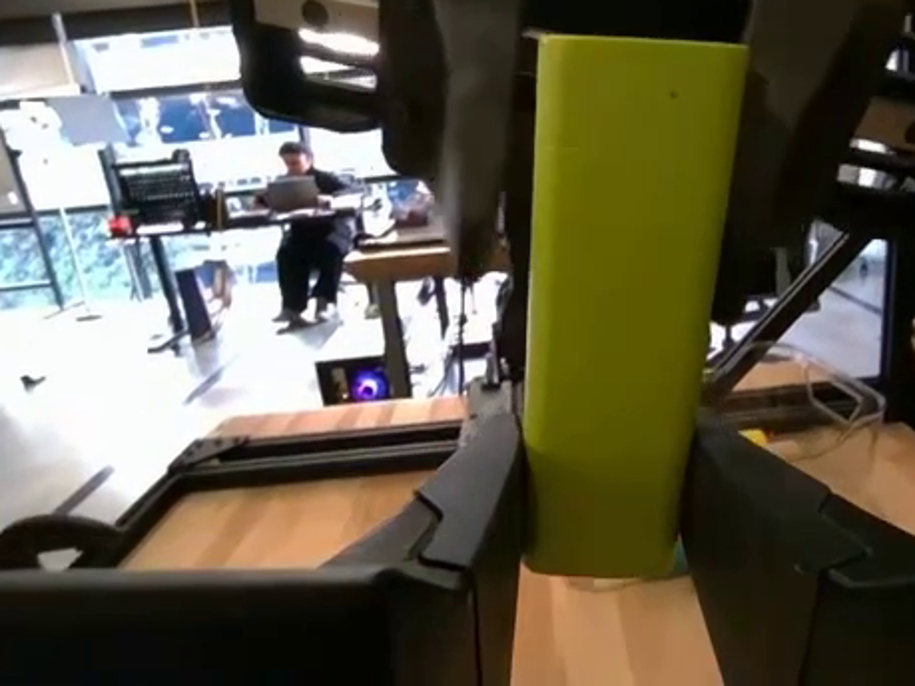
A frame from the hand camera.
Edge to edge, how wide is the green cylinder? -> 0.024 m
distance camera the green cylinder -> 0.077 m
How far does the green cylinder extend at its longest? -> 0.076 m
